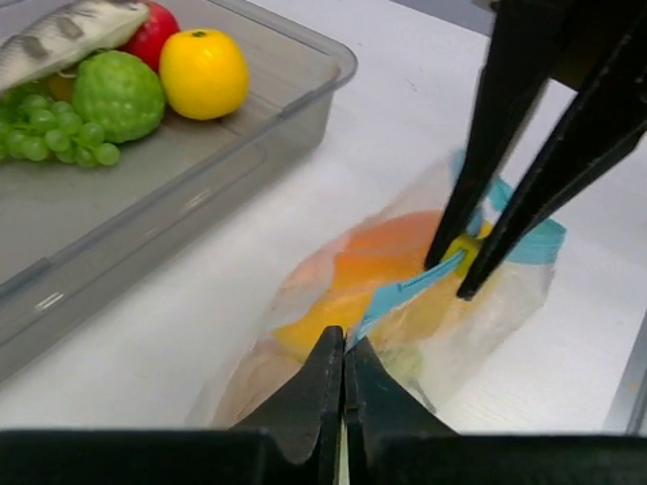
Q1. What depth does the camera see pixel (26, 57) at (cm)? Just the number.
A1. 43.6

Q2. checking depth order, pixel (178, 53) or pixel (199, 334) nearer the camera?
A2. pixel (199, 334)

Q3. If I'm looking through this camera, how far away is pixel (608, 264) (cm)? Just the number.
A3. 41.7

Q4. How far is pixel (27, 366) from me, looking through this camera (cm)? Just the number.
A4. 33.8

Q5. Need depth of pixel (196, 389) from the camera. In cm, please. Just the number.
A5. 33.1

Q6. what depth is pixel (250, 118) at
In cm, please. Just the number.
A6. 53.1

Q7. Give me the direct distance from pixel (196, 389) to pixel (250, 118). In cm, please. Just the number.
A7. 29.3

